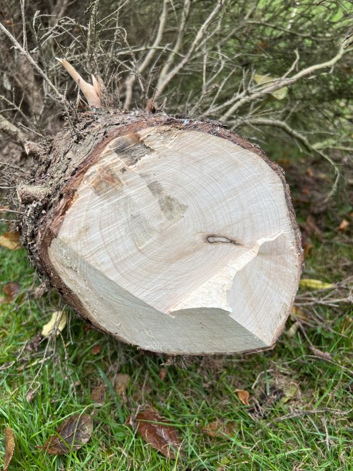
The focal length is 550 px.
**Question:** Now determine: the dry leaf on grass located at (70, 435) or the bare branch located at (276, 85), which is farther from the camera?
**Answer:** the bare branch

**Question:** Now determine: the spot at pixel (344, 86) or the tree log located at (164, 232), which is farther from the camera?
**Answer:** the spot at pixel (344, 86)

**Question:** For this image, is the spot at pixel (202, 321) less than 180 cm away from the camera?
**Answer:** yes

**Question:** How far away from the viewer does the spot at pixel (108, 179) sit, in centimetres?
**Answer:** 68.1 cm

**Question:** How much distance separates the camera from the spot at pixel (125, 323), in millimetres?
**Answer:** 770 mm

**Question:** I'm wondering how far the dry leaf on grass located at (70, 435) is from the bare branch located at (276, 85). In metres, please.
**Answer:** 0.684 m

